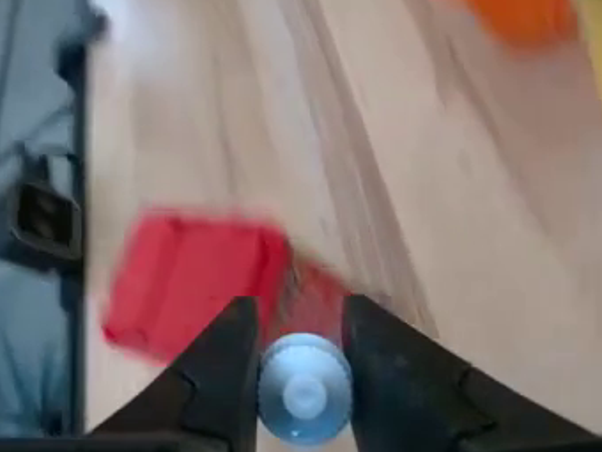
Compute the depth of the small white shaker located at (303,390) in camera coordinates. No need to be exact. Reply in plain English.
It's roughly 0.09 m from the lens.
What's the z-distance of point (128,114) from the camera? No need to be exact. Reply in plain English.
Looks like 0.37 m.
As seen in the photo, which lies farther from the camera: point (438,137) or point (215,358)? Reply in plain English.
Point (438,137), I'd say.
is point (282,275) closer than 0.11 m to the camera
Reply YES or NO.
NO
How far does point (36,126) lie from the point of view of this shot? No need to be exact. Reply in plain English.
It's about 2.25 m away.
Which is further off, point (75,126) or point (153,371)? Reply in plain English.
Point (75,126) is the more distant one.
